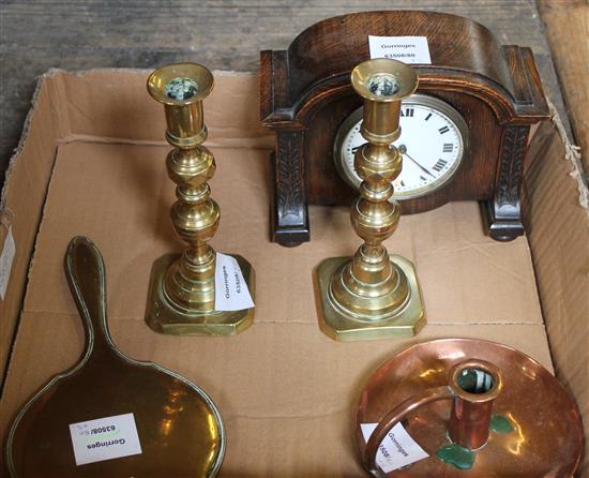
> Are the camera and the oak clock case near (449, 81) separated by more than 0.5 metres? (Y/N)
Y.
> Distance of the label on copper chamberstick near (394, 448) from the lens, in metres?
1.038 metres, roughly.
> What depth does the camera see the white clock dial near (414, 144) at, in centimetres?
Depth: 112.9 centimetres.
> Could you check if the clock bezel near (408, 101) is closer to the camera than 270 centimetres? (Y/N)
Y.
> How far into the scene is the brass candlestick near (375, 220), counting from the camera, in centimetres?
Close to 105.6 centimetres.
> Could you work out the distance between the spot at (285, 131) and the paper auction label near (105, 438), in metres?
Looks like 0.273 metres.
